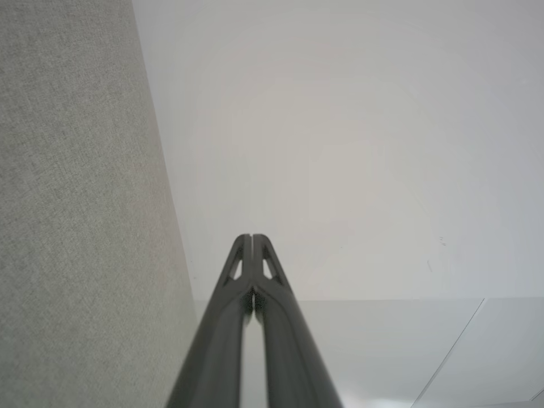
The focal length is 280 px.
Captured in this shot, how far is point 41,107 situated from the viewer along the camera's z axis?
15.6cm

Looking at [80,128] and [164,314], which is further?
[164,314]

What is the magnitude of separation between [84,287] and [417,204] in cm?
59.9

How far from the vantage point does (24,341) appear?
0.483 ft

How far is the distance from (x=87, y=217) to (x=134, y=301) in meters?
0.117

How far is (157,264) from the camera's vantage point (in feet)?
1.112

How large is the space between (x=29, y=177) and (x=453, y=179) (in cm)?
63.6

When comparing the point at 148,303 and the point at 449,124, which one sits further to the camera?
the point at 449,124

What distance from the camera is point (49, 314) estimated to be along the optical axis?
165 mm

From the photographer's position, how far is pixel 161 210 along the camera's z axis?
36.2 cm

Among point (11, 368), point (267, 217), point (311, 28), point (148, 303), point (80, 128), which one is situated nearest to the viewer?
point (11, 368)

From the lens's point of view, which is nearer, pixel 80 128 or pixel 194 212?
pixel 80 128

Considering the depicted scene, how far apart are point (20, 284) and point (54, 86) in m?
0.123

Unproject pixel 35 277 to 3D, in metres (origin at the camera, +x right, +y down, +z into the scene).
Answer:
(-0.140, 0.044, 0.154)

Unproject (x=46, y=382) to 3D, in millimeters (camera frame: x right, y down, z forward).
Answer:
(-143, 114, 164)

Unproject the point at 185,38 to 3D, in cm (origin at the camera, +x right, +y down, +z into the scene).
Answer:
(-15.2, -29.0, 46.8)

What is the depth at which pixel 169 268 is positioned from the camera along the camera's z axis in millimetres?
388

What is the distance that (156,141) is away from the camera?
35.8 cm

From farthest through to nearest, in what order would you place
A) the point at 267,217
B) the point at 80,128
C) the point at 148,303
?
1. the point at 267,217
2. the point at 148,303
3. the point at 80,128

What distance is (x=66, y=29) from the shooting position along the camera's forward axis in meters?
0.174

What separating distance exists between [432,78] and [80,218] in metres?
0.530

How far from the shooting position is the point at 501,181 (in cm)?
53.9

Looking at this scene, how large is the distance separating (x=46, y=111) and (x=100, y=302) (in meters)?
0.149
